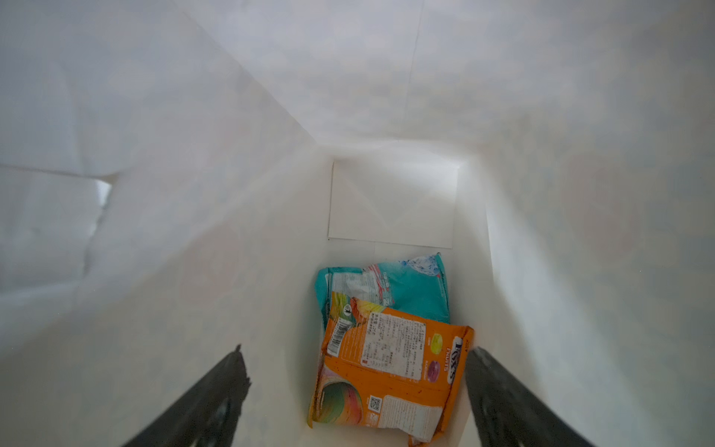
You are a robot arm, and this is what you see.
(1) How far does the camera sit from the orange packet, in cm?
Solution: 24.6 cm.
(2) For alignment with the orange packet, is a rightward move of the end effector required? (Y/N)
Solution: Y.
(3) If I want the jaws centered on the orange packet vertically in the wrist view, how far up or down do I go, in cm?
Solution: Down 14.4 cm.
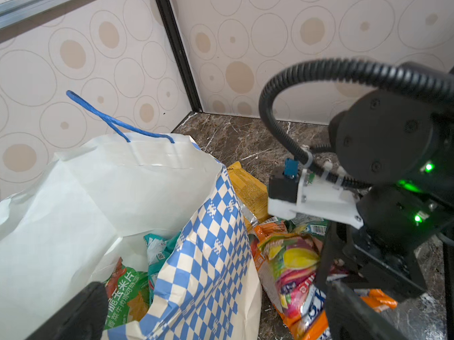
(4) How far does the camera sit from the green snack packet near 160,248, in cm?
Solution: 39.5 cm.
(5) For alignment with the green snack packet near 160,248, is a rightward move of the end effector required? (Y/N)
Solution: N.
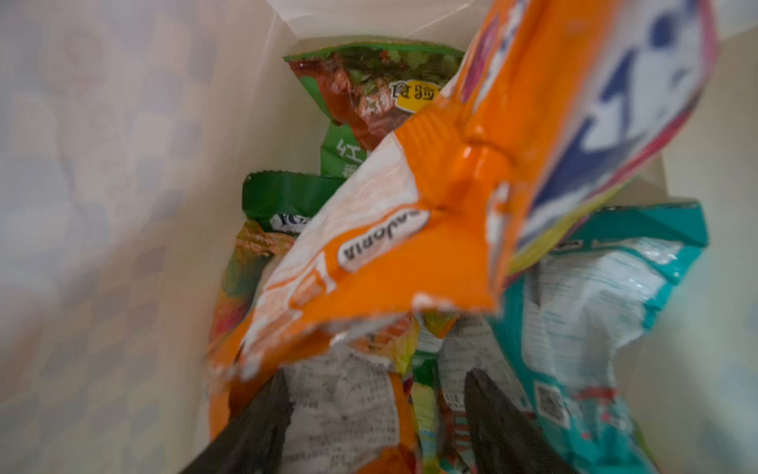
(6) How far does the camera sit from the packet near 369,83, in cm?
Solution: 12.4 cm.
